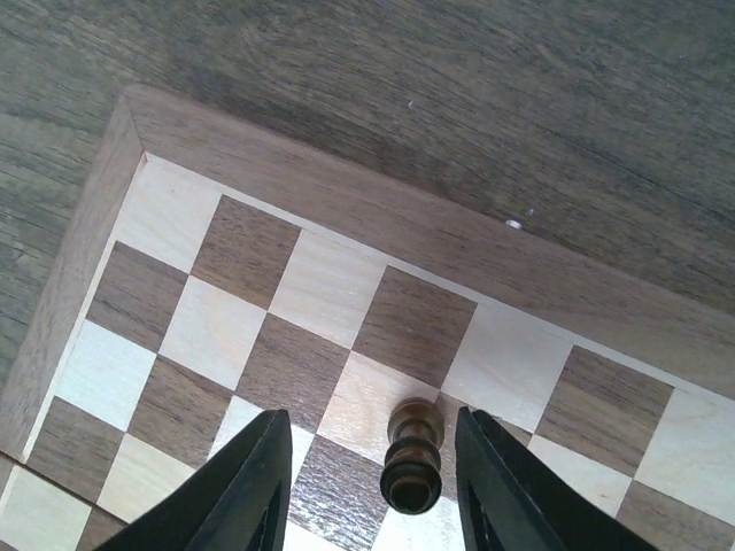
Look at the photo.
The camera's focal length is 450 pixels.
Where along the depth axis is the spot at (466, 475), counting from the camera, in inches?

Estimated at 3.4 in.

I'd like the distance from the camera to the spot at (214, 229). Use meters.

0.152 m or so.

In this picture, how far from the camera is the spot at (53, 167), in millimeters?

I'd say 190 mm.

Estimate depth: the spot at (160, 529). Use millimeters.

Approximately 52 mm.

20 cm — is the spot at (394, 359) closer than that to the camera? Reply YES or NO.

YES

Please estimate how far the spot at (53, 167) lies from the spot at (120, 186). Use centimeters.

It's about 5.9 cm.

